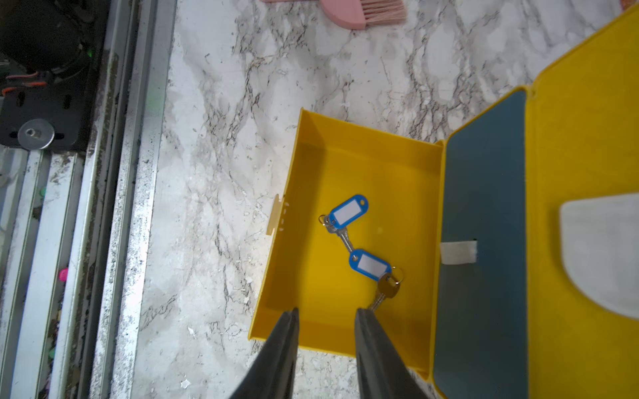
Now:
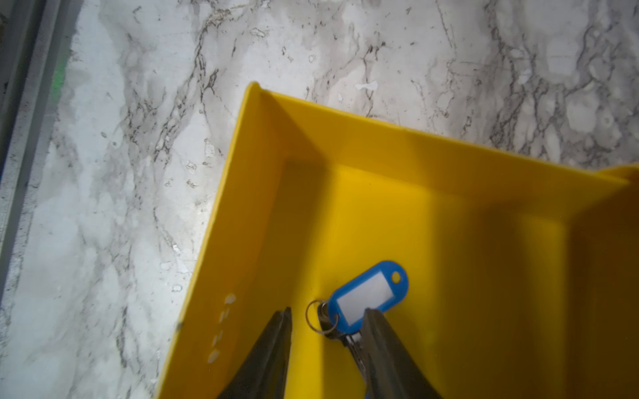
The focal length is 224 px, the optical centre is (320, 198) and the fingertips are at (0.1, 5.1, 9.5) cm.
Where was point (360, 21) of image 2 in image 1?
[339, 67]
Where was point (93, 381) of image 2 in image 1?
[204, 263]
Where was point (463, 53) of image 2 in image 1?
[395, 87]
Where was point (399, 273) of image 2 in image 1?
[364, 200]
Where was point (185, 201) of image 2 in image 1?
[247, 167]
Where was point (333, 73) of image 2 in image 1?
[325, 97]
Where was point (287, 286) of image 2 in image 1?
[307, 208]
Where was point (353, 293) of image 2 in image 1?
[341, 210]
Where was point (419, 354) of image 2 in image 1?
[374, 237]
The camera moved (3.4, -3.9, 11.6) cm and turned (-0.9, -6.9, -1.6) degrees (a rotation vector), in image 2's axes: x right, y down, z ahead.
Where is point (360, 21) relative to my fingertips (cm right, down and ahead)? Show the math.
Same point in image 1: (339, 67)
Lens distortion: small, but non-square pixels can throw off triangulation
Depth ≈ 16.1 cm
Right of the camera ≈ 2.8 cm
Down from the camera ≈ -11.9 cm
Offset = (right, down, depth) - fingertips = (2.8, -11.9, 16.1) - (0.1, 5.1, 9.5) = (2.7, -17.0, 6.6) cm
Between the fingers? no
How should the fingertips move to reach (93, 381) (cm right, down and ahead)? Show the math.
Same point in image 1: (204, 263)
Lens distortion: small
Without the rotation = (204, 263) rotated by (0.9, 6.9, 1.6) degrees = (235, 253)
Parallax in x = 235 - 93 = 142 px
Pixels from centre = 235 - 320 = -85 px
Depth = (focal length × move right - pixels from centre × move ahead) / parallax = (224 × 3.4 - (-85) × 11.6) / 142 = (761.6 - (-986)) / 142 = 1747.6 / 142 = 12.3 cm
Right of the camera ≈ -12.6 cm
Down from the camera ≈ 9.4 cm
Offset = (right, down, depth) - fingertips = (-12.6, 9.4, 12.3) - (0.1, 5.1, 9.5) = (-12.7, 4.3, 2.8) cm
Between the fingers? no
